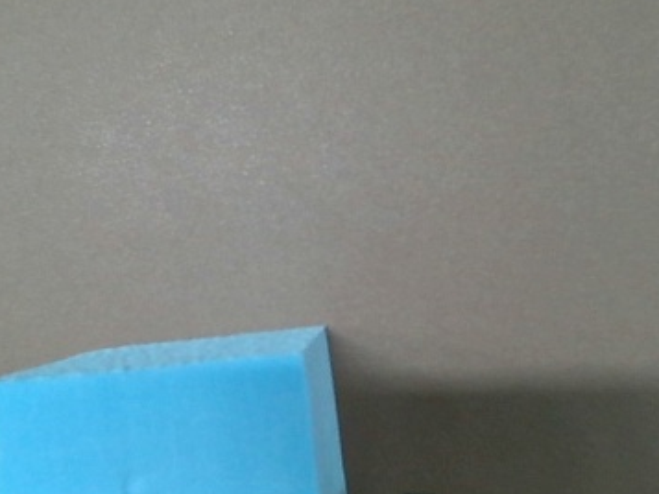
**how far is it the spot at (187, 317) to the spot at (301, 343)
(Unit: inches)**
In the real scene, the spot at (187, 317) and the spot at (301, 343) are separated by 2.2in, point to point.

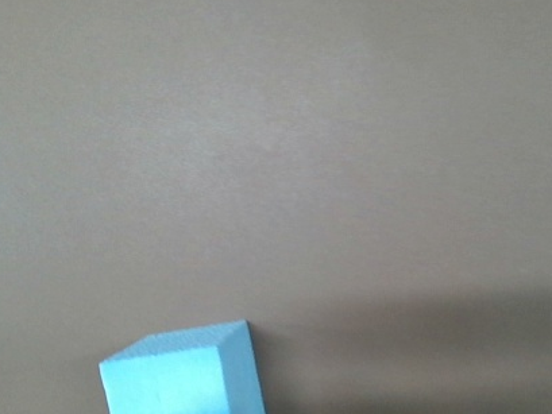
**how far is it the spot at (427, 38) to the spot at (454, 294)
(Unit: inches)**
In the real scene, the spot at (427, 38) and the spot at (454, 294) are separated by 5.2in, point to point.

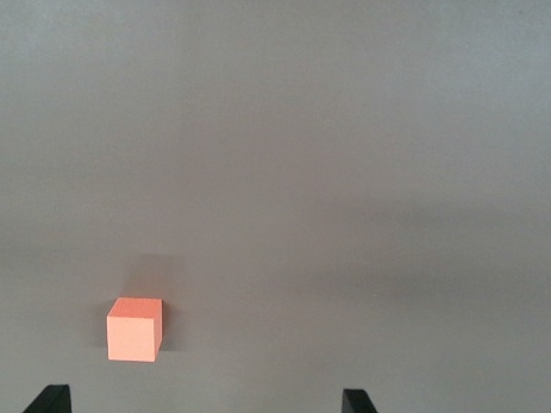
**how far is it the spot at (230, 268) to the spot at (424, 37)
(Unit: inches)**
In the real scene, the spot at (230, 268) and the spot at (424, 37) are separated by 14.6in, point to point.

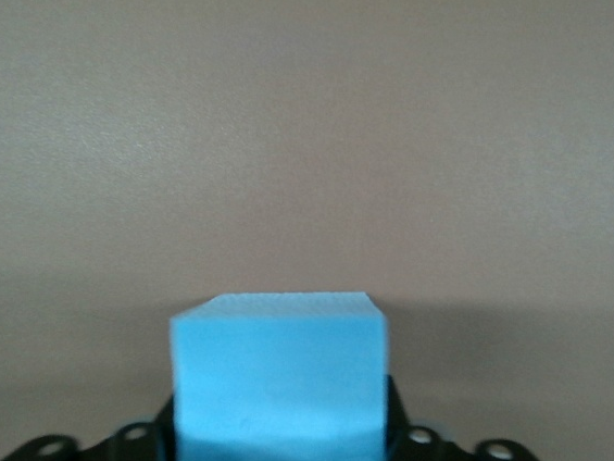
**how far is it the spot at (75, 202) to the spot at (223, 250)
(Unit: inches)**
In the real scene, the spot at (75, 202) and the spot at (223, 250) are separated by 2.4in, point to point.

